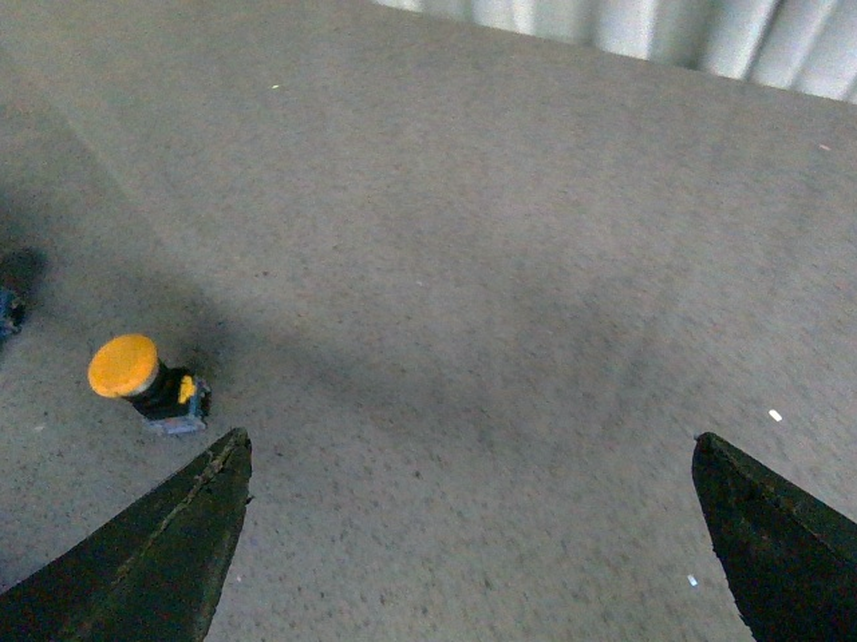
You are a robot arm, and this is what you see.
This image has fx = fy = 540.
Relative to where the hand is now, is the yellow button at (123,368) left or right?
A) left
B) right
A)
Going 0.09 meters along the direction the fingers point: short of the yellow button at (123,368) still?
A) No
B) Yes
B)
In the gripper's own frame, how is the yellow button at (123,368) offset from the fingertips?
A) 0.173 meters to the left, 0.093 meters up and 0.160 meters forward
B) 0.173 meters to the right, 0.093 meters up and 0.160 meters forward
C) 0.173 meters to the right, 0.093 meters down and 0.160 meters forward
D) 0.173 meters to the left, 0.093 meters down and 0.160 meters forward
D)
